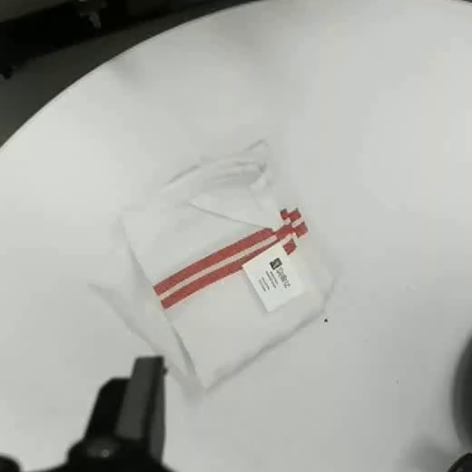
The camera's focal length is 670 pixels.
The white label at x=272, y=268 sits 615 mm from the camera.
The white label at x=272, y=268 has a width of 46 mm.
